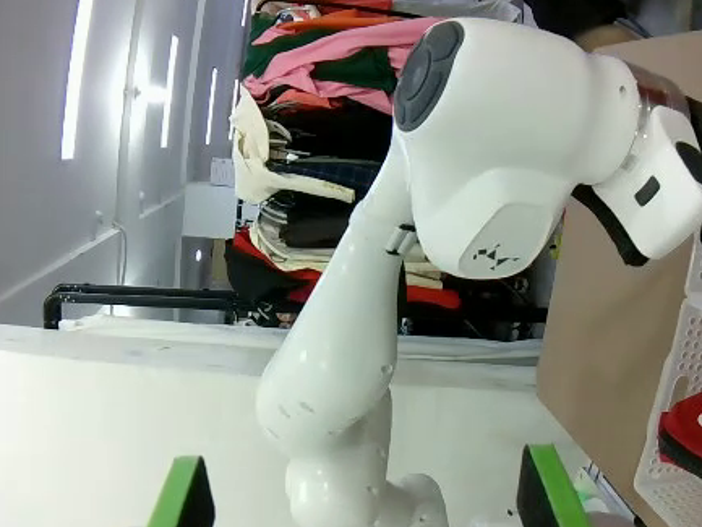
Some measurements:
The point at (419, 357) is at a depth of 2.20 meters.
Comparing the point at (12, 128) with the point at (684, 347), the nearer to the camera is the point at (684, 347).
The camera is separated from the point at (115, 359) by 1.76 meters.
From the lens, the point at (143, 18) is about 3.43 meters away.
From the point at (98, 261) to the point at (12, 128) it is 1.31 meters.
